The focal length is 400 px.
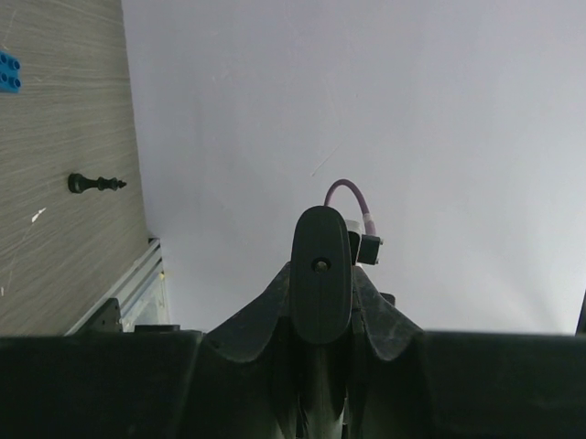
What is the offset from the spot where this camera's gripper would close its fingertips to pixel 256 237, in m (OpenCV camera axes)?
(-0.080, 0.017, 0.644)

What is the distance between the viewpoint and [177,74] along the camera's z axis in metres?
0.695

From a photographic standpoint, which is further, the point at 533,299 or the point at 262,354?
the point at 533,299

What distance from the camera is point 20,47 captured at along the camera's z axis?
424 millimetres

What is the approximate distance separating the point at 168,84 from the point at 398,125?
41.6cm

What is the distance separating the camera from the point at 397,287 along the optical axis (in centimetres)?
83.0

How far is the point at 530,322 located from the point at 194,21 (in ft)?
3.036

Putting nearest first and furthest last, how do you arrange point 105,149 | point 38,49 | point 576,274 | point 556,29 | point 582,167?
point 38,49 < point 105,149 < point 556,29 < point 582,167 < point 576,274

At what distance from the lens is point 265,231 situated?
0.789 meters

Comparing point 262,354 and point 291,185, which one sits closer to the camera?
point 262,354

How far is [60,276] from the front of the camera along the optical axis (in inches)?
19.43

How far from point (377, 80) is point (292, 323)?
0.685 m

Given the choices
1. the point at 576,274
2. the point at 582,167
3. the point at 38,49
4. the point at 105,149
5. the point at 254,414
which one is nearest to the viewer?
the point at 254,414

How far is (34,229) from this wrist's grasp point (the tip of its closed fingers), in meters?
0.413

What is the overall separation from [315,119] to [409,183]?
0.725 feet

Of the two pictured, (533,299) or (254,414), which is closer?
(254,414)

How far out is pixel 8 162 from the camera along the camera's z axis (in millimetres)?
408

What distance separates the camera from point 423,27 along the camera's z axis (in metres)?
0.670

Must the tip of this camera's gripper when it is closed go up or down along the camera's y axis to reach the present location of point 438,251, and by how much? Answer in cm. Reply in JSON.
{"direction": "down", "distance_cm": 4.9}

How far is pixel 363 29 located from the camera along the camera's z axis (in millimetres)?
672

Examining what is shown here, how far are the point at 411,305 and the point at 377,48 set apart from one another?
0.525 m

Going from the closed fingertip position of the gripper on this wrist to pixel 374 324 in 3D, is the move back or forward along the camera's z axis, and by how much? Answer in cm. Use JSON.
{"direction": "back", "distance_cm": 6.6}

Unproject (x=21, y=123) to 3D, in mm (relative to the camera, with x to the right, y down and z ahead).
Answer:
(-275, -97, 425)

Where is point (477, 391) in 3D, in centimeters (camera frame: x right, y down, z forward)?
(1.5, 1.4, 3.0)

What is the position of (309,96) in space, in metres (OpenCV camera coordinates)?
(0.032, -0.220, 0.708)

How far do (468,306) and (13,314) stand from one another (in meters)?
0.799

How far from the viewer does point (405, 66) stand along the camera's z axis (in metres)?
0.690
